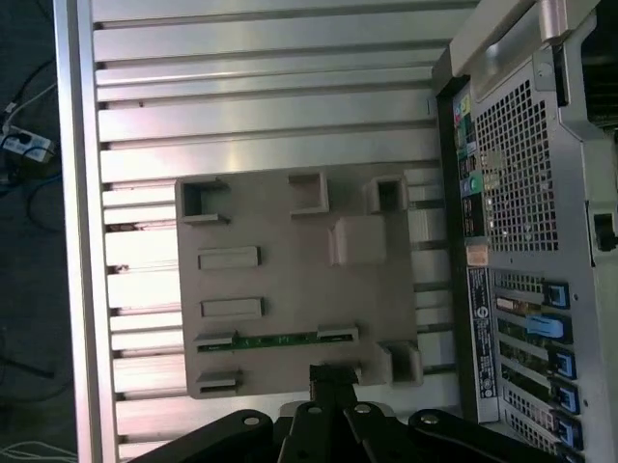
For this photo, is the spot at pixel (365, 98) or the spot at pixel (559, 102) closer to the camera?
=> spot at pixel (559, 102)
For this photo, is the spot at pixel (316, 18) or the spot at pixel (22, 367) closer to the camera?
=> spot at pixel (316, 18)
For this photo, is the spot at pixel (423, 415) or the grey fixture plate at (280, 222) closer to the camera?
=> spot at pixel (423, 415)
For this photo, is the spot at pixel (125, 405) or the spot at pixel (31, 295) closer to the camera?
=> spot at pixel (125, 405)
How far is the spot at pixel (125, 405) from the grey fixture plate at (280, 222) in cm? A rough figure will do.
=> 23
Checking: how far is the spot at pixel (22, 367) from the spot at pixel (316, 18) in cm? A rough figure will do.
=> 132
